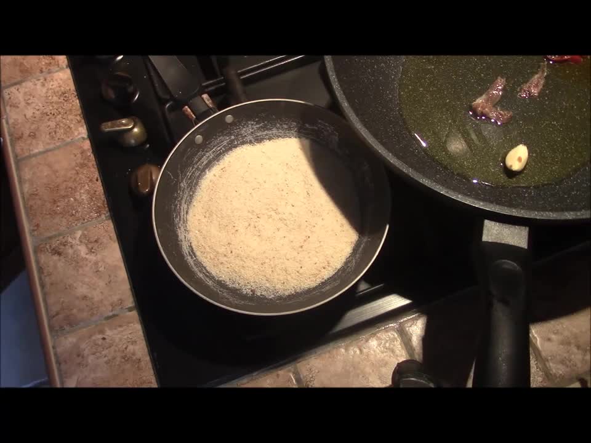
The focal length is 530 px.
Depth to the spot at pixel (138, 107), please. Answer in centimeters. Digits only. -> 51.6
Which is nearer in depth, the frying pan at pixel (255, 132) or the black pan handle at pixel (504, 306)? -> black pan handle
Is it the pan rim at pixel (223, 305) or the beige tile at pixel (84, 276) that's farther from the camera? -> beige tile
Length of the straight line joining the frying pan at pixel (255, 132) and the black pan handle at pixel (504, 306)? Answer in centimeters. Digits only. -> 26.4
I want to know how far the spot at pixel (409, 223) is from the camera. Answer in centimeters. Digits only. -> 48.7
